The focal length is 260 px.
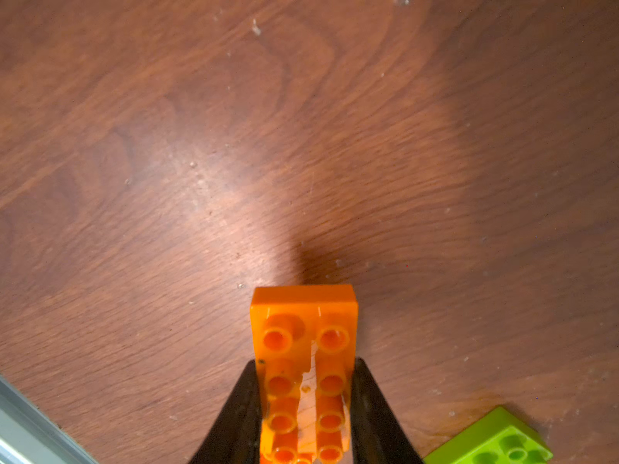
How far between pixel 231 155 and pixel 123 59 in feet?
0.14

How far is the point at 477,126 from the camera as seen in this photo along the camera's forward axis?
0.287ft

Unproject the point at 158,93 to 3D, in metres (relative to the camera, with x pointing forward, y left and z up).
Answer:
(0.087, 0.051, 0.043)

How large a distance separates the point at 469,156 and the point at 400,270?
0.05m

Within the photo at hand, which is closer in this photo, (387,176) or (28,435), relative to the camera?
(387,176)

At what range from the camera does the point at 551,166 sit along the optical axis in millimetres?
91

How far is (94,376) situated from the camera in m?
0.14

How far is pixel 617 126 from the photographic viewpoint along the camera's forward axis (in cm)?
8.6

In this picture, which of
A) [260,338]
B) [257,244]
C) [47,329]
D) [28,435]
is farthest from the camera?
[28,435]

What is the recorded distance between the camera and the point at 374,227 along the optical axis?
0.332 ft

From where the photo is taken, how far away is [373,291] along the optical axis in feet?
0.36

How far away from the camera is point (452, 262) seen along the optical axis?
105mm

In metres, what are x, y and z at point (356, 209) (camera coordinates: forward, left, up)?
(0.099, -0.018, 0.008)

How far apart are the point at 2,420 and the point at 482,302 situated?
27.6cm

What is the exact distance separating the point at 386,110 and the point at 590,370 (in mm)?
148

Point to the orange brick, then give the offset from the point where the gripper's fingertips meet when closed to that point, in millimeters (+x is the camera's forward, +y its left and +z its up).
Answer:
(303, 321), offset (-16, 3, 24)

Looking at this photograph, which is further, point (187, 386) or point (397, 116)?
point (187, 386)

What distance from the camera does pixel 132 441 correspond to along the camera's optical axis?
15.3 centimetres

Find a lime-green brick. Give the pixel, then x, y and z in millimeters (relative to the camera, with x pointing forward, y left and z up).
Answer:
[489,444], at (127, -87, -96)
